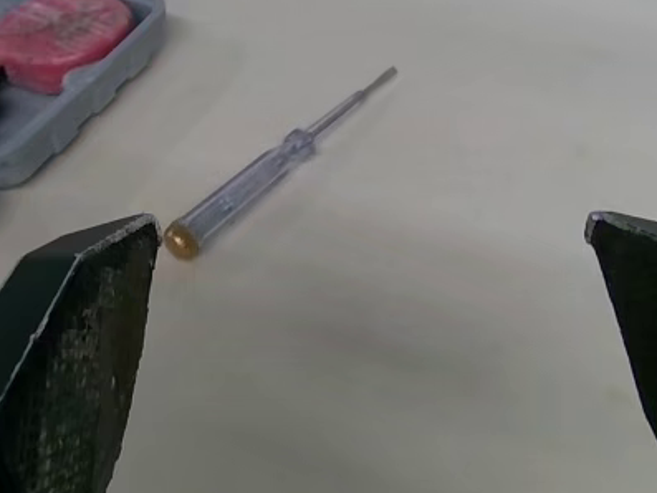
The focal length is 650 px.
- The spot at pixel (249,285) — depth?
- Roughly 20.9 centimetres
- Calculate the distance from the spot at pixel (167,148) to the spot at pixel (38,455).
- Roughly 19.6 centimetres
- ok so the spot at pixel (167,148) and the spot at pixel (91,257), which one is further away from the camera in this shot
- The spot at pixel (167,148)
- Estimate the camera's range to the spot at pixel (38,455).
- Roughly 6.2 centimetres
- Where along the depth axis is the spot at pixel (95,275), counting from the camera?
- Roughly 7.6 centimetres
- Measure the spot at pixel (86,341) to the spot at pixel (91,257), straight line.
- Roughly 1.0 centimetres
